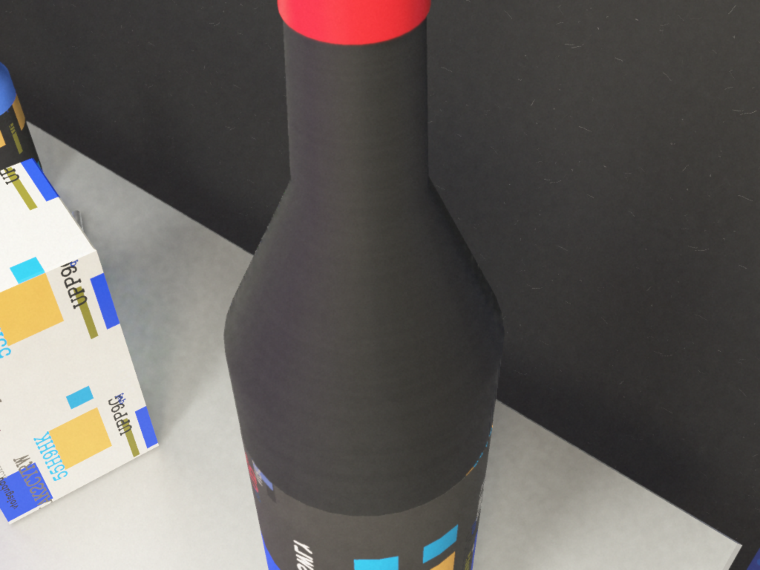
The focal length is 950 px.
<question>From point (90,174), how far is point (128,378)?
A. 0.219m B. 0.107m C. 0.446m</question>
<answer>A</answer>
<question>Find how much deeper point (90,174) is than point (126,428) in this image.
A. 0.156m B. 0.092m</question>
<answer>A</answer>
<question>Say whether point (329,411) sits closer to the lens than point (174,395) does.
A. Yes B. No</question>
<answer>A</answer>
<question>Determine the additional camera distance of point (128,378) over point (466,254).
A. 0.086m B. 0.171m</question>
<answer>B</answer>
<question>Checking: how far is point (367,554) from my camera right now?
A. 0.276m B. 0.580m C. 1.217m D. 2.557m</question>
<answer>A</answer>
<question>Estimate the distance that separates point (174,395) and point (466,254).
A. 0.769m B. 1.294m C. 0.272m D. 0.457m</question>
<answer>C</answer>
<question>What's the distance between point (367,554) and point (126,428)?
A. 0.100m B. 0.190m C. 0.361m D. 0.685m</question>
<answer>B</answer>
